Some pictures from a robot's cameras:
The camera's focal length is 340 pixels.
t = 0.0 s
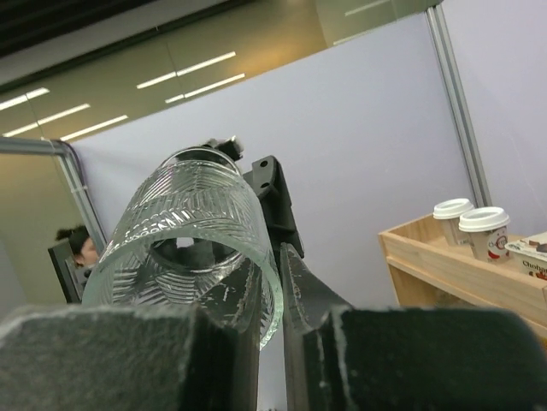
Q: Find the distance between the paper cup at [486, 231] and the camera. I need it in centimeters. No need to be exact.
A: 51
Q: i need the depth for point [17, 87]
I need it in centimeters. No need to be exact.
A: 230
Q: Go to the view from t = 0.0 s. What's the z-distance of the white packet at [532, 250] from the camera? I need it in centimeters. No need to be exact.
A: 44
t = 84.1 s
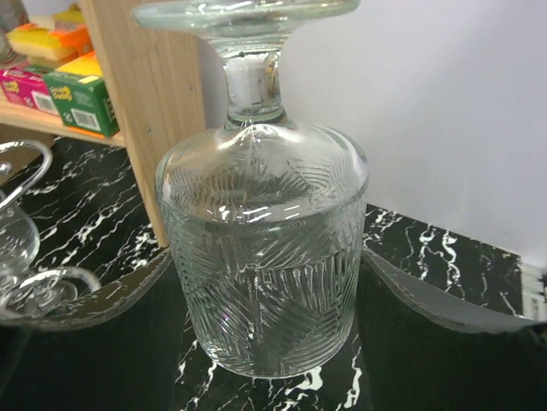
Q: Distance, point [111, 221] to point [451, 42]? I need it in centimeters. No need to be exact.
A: 60
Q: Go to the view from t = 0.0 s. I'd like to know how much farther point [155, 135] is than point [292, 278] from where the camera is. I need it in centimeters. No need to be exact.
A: 80
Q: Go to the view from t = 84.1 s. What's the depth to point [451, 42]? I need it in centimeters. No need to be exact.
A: 43
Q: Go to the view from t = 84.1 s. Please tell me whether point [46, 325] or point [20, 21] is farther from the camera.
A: point [20, 21]
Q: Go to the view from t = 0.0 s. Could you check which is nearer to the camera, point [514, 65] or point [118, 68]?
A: point [514, 65]
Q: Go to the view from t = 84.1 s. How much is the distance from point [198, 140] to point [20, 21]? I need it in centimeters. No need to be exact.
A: 58
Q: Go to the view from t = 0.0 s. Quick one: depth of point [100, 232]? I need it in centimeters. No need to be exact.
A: 93
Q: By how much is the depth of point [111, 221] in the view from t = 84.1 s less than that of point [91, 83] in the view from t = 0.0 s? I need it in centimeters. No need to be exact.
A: 168
